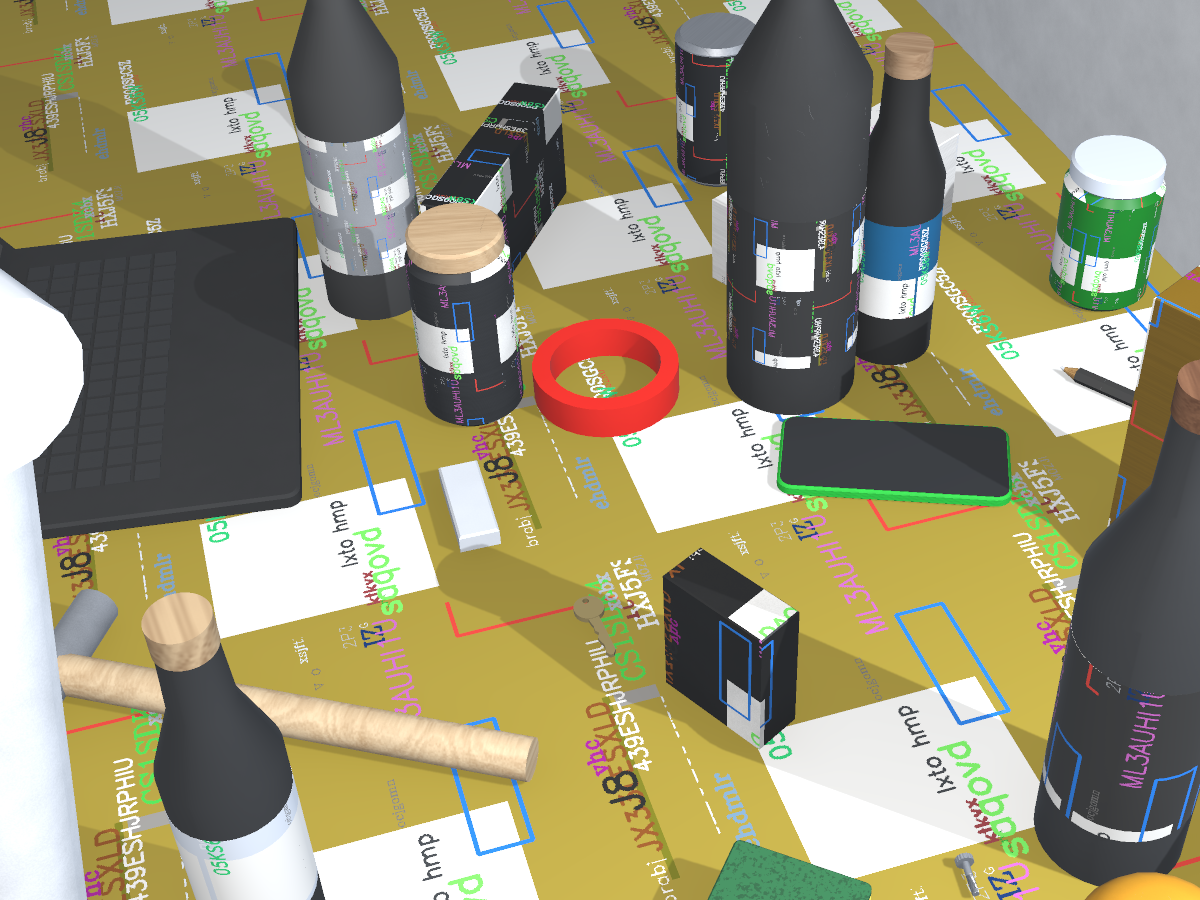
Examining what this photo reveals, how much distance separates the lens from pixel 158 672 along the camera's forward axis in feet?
2.437

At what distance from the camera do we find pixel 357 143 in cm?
117.5

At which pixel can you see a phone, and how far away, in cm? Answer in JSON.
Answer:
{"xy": [895, 461], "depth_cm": 111.8}

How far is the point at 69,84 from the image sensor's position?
1560 mm

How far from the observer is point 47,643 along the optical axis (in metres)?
0.609

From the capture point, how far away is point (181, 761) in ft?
2.511

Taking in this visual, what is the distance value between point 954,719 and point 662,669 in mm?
167

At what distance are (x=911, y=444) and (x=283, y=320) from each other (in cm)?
46.0

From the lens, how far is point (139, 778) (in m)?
0.963

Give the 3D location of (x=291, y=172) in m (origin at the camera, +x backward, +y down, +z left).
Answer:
(-1.430, -0.229, 0.255)

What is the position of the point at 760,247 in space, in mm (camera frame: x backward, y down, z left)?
(-1089, -127, -101)

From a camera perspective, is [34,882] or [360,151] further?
[360,151]

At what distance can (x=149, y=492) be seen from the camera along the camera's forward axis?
1123mm

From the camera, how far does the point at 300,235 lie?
136.0cm

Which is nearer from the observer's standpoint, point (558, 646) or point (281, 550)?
point (558, 646)

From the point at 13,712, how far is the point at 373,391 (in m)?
0.620

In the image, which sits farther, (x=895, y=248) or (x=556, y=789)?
(x=895, y=248)

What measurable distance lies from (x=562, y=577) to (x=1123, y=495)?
33.9cm

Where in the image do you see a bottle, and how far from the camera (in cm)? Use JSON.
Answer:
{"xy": [223, 768], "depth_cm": 76.6}
